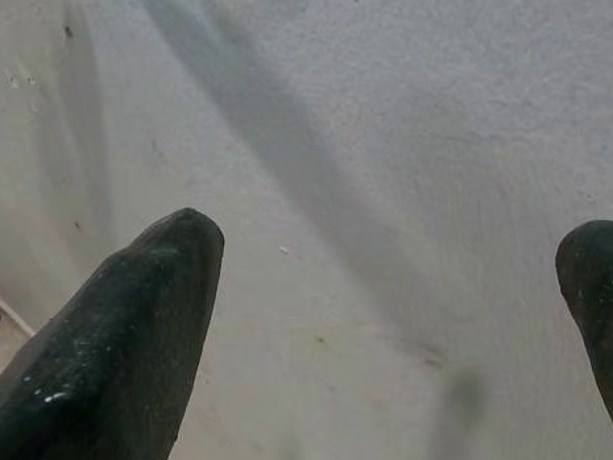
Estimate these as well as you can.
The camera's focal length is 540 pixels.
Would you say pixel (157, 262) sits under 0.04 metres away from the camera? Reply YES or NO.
NO
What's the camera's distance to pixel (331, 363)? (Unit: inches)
11.4 inches
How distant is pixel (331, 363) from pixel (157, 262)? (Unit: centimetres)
22.6 centimetres
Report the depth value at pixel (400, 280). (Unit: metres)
0.214 metres
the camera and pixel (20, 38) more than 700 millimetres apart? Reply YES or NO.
NO
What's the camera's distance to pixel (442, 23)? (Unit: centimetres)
14.3 centimetres
